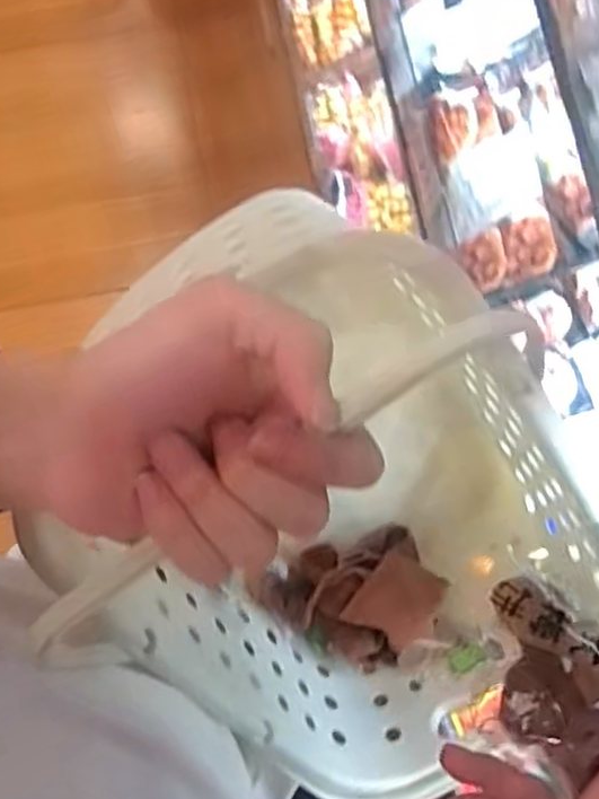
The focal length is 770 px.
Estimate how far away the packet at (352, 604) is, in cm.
58.1
